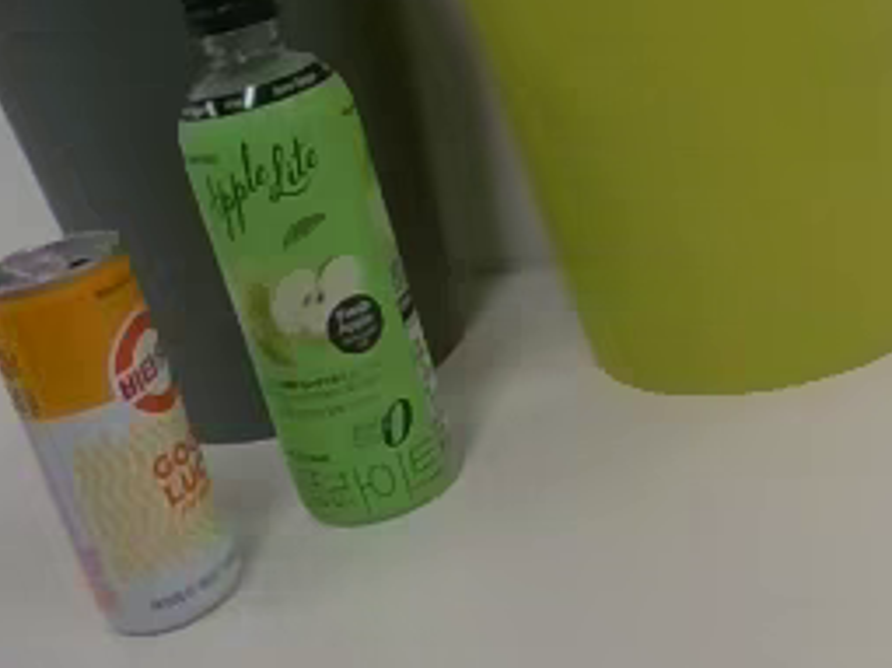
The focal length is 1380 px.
Q: How wide must the gripper open to fit around the slim orange-yellow can located at 82,354 (inches)?
A: It measures about 1.9 inches.
Q: Measure the slim orange-yellow can located at 82,354 for me, longest side. Give it in inches.
A: Somewhere around 5.4 inches.
Q: Between the slim orange-yellow can located at 82,354 and the green-labelled bottle located at 292,197, what's the distance (inches)?
A: Close to 3.4 inches.
